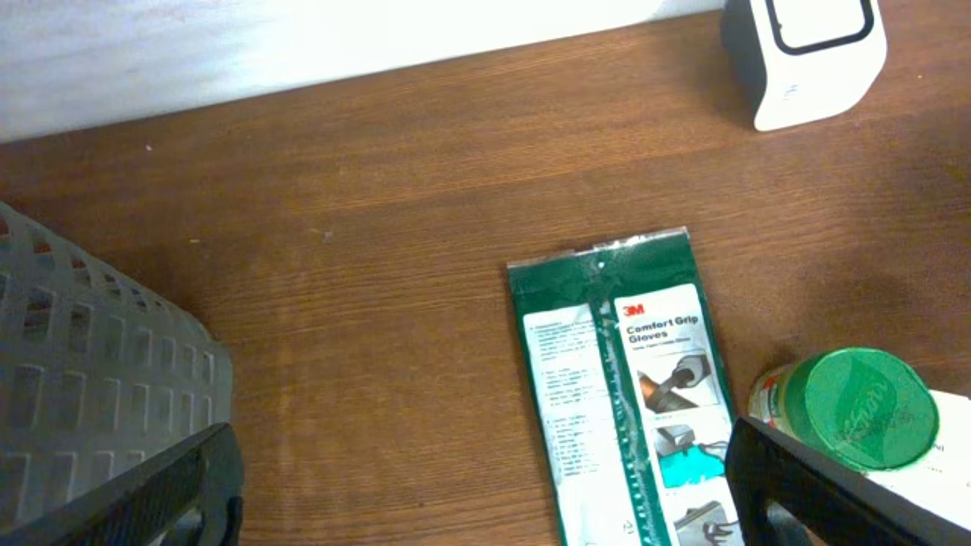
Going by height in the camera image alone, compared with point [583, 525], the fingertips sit higher.
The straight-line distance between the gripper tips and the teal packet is 28 cm.
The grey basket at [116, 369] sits 25 cm from the gripper's fingertips.
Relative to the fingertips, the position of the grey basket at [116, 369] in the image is higher.
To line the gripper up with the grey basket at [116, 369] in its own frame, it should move 20 cm left and 9 cm down.
